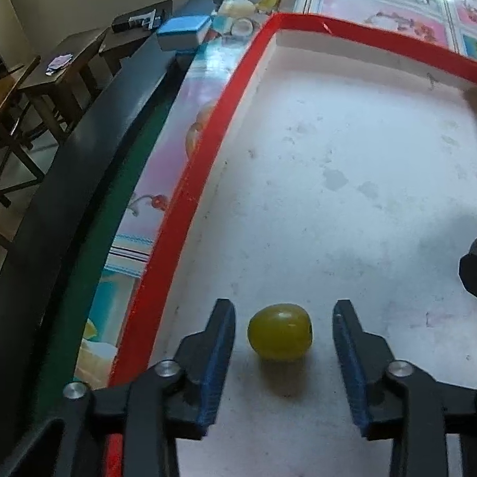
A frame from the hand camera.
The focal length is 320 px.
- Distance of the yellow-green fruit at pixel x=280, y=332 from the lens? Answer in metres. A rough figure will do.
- 0.11 m
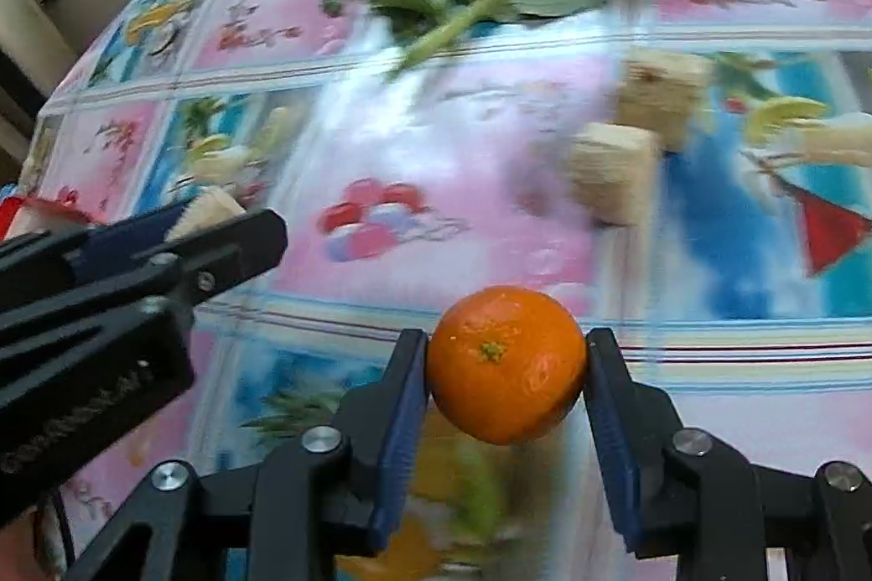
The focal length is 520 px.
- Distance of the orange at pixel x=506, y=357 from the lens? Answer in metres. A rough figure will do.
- 0.10 m
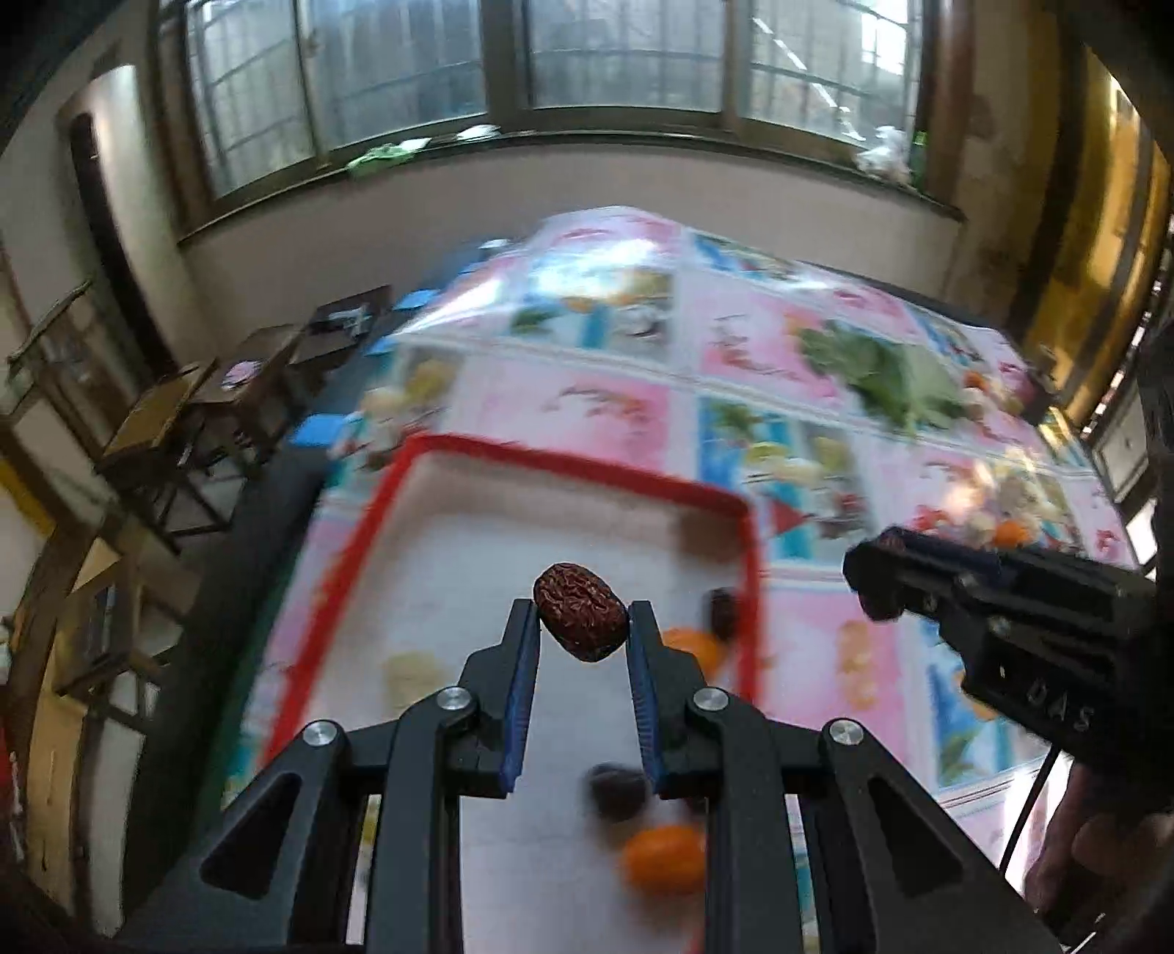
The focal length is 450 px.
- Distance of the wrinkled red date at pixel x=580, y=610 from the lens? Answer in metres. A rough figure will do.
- 0.11 m
